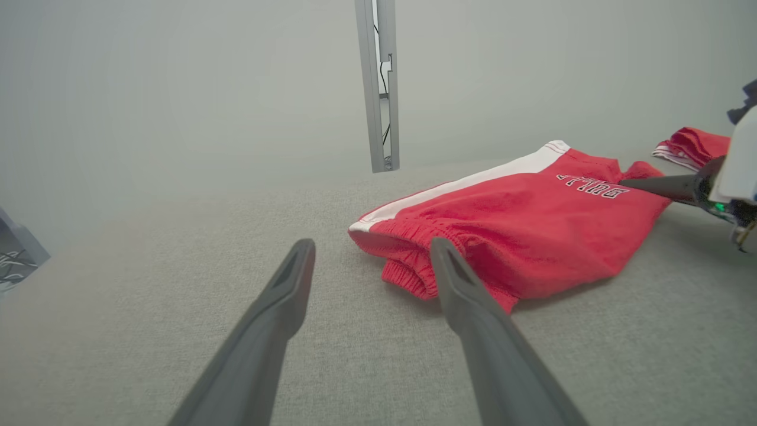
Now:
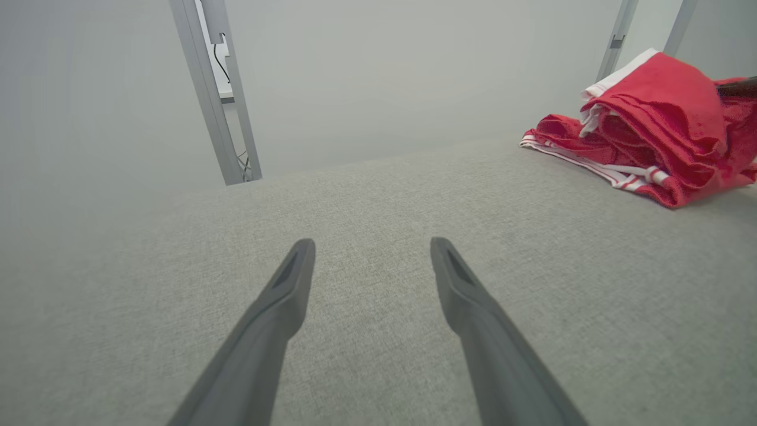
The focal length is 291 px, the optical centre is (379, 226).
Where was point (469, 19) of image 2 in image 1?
[613, 27]
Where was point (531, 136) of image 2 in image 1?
[664, 146]
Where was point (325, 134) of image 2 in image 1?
[456, 133]
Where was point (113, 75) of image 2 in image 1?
[313, 84]
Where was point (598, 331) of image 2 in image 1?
[680, 287]
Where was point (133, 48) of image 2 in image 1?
[329, 65]
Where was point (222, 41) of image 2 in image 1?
[388, 60]
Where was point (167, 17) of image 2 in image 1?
[354, 41]
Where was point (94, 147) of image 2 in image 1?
[293, 135]
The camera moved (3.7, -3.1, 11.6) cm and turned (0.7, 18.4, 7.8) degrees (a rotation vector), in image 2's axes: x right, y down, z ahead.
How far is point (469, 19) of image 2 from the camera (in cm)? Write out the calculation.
Same point in image 1: (613, 27)
Lens distortion: too large to triangulate
Depth by eye ~ 59.7 cm
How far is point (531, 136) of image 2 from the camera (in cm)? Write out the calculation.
Same point in image 1: (664, 146)
Lens distortion: too large to triangulate
Depth by eye ~ 39.6 cm
